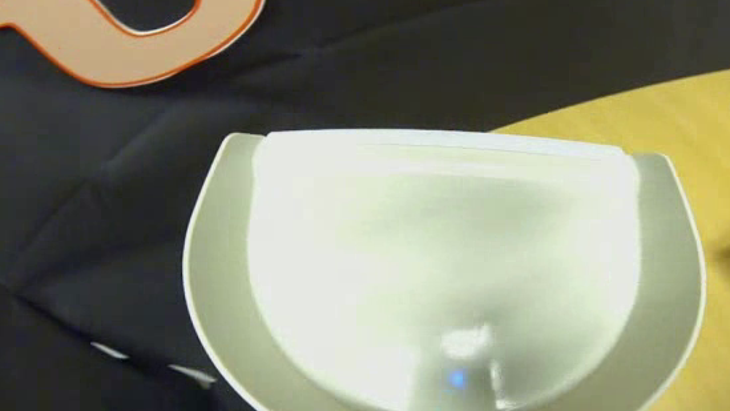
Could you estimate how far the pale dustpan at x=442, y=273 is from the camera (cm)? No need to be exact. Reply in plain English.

The pale dustpan at x=442, y=273 appears at a camera distance of 16 cm.

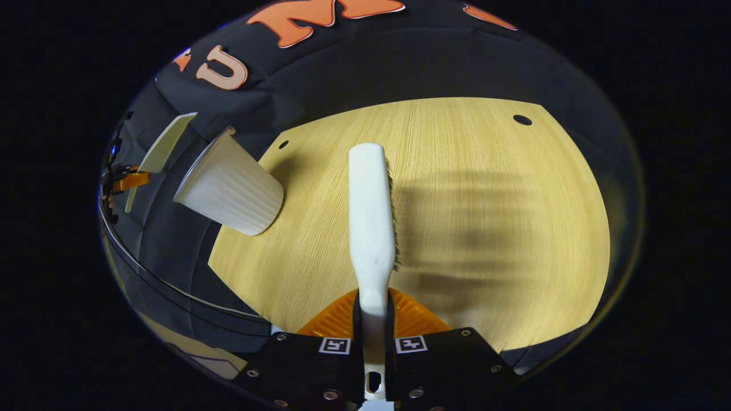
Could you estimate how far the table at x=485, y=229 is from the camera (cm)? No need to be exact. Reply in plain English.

The table at x=485, y=229 appears at a camera distance of 17 cm.

